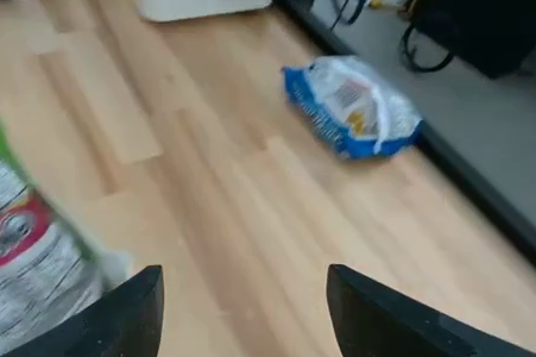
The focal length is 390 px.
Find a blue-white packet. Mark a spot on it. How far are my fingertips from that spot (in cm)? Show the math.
Where the fingertips would meet: at (249, 277), depth ≈ 10.9 cm
Blue-white packet: at (365, 119), depth ≈ 36.9 cm
Ahead = object depth - fingertip depth = 36.9 - 10.9 = 26.0 cm
Right of the fingertips ≈ 13.6 cm
Down from the fingertips ≈ -10.7 cm
Distance = √(ahead² + right² + down²) = √(26.0² + 13.6² + (-10.7)²) = 31.2 cm
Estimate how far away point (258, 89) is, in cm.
42.7
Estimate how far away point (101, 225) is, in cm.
30.4
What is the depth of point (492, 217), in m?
0.364
